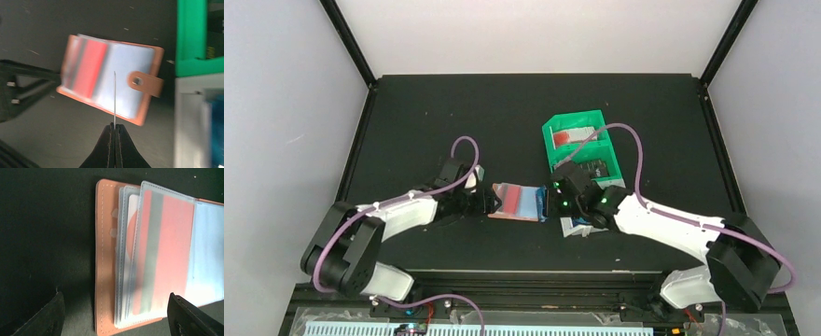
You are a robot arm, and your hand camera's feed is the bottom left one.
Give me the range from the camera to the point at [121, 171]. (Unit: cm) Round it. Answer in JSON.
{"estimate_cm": 11}

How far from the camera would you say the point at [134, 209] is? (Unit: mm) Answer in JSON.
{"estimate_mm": 105}

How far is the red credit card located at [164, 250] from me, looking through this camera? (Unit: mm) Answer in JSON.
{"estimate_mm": 121}

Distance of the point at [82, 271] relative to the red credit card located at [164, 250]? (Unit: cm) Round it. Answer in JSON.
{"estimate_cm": 6}

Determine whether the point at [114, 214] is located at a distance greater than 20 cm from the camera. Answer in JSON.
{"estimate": false}

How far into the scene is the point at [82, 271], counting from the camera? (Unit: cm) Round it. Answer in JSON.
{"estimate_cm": 10}

